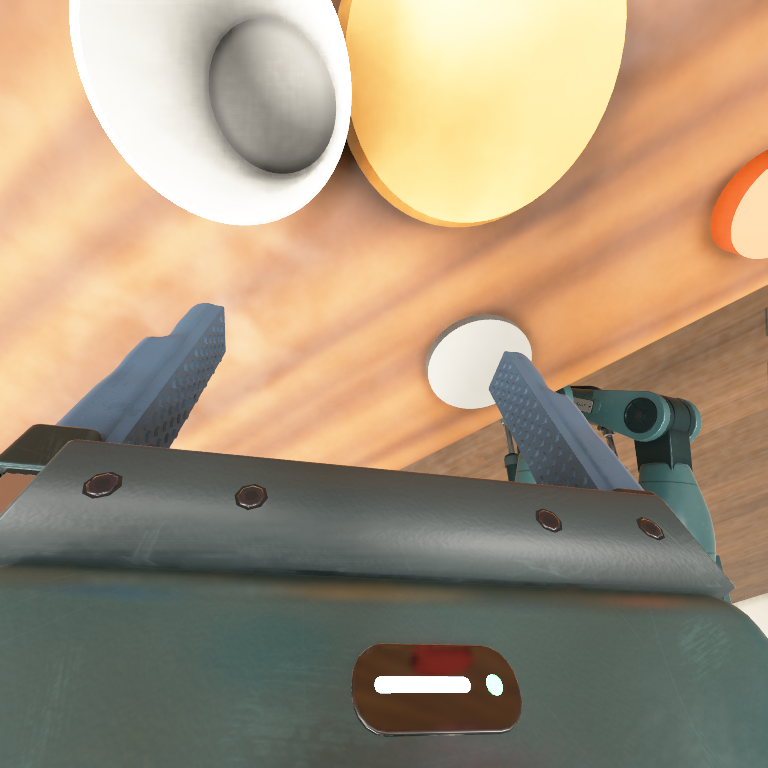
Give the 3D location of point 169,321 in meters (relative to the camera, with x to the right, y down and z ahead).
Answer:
(-0.130, -0.038, 0.226)

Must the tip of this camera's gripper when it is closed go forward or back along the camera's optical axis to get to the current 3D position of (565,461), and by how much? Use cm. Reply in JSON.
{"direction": "back", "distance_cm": 4.3}

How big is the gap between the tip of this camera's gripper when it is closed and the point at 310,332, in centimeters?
9.5

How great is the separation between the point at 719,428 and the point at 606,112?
1.77 m

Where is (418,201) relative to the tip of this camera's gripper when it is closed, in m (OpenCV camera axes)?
(0.022, -0.071, 0.020)

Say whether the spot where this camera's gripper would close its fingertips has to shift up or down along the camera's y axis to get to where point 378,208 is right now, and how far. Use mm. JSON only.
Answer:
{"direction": "up", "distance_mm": 80}

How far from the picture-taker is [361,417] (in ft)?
0.91

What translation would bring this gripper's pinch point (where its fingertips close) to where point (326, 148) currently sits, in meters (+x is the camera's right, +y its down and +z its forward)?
(-0.020, -0.093, 0.017)

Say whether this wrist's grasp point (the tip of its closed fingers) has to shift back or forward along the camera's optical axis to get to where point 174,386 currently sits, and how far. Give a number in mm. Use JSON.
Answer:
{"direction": "back", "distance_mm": 52}

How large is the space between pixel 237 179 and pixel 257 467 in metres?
0.14

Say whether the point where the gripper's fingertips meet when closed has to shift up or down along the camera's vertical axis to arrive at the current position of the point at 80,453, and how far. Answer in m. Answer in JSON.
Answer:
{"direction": "down", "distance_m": 0.024}

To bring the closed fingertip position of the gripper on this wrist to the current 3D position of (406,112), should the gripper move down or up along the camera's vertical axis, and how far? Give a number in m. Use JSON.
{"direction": "up", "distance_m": 0.097}

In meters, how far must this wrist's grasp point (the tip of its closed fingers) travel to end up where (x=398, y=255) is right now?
0.09

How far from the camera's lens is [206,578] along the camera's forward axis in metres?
0.05

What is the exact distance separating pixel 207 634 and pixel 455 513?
0.04 metres

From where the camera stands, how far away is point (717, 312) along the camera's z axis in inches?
45.59

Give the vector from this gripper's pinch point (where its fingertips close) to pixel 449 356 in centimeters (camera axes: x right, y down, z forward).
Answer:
(4.9, -0.5, 9.2)

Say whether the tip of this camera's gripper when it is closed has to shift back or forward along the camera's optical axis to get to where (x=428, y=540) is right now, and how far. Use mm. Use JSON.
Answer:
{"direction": "back", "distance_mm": 95}

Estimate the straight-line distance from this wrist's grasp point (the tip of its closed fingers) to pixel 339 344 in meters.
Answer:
0.09

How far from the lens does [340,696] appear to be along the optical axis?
0.04 m
